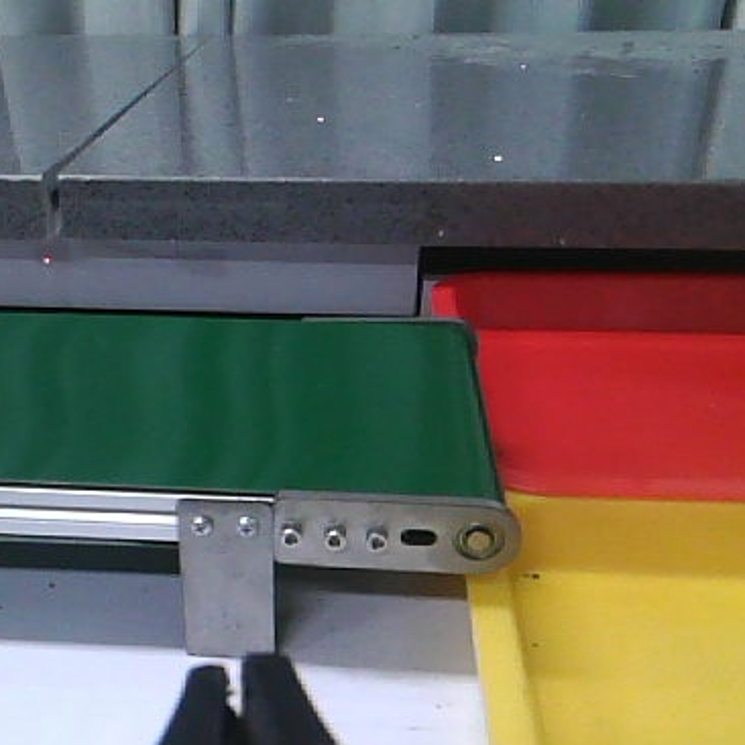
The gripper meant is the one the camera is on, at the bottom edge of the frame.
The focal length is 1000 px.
the yellow tray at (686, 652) distance from fingertips: 12 in.
TCP approach offset of the metal bracket at (224, 538): 8 in.
